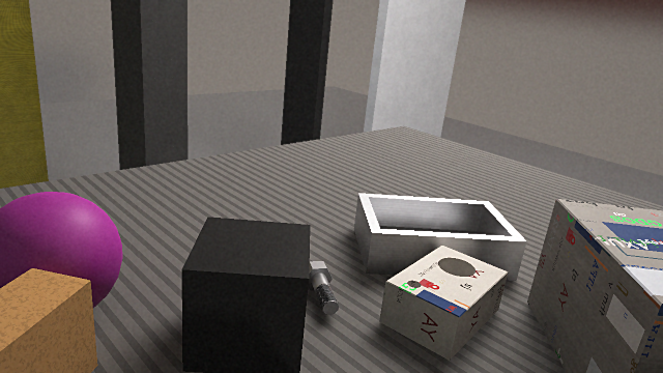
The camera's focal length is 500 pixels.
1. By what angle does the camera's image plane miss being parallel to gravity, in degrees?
approx. 21°
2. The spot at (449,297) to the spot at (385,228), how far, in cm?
approx. 13 cm
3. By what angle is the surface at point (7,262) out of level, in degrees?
approx. 63°
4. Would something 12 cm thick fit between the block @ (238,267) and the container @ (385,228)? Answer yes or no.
no
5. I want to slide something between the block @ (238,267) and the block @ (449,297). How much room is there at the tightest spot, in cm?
approx. 4 cm
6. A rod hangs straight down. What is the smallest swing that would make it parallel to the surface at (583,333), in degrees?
approx. 0°
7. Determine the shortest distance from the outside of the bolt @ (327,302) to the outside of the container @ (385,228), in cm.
approx. 3 cm
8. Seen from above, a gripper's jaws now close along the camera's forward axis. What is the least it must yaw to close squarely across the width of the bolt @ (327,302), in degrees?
approx. 75°
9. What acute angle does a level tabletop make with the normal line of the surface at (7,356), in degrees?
approx. 0°
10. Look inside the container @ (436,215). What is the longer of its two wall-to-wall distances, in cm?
approx. 9 cm
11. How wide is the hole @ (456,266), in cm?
approx. 2 cm
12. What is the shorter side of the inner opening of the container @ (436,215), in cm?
approx. 6 cm
